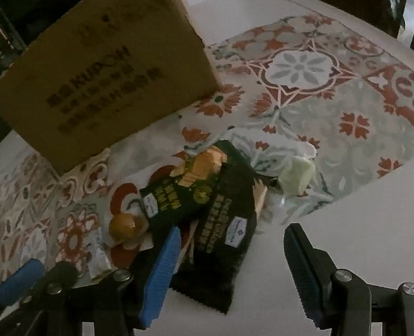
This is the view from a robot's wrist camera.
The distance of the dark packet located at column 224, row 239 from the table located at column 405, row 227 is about 11.3 centimetres.
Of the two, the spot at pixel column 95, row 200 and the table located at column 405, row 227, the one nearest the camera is the table located at column 405, row 227.
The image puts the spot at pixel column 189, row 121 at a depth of 23.5 centimetres.
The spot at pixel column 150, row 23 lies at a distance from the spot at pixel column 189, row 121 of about 10.2 centimetres.
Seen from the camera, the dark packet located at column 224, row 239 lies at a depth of 13.8 centimetres.
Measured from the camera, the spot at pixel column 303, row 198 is 14.7 centimetres away.
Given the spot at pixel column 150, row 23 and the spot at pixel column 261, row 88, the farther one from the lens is the spot at pixel column 261, row 88.
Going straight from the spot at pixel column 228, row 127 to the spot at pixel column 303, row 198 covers 9.4 centimetres.
